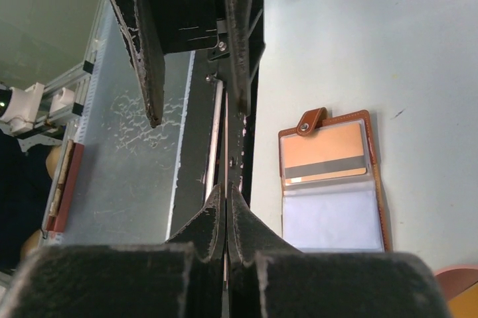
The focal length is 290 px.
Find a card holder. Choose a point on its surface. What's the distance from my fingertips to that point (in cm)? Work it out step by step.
Where the fingertips would meet: at (226, 191), depth: about 14.9 cm
Card holder: at (333, 218), depth: about 28.2 cm
Ahead = object depth - fingertip depth = 28.2 - 14.9 = 13.3 cm
Right of the fingertips: about 10.4 cm
Down from the fingertips: about 4.2 cm
Distance = sqrt(ahead^2 + right^2 + down^2) = sqrt(13.3^2 + 10.4^2 + 4.2^2) = 17.4 cm
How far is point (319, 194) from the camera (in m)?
0.298
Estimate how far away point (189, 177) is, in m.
0.424
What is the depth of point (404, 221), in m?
0.255
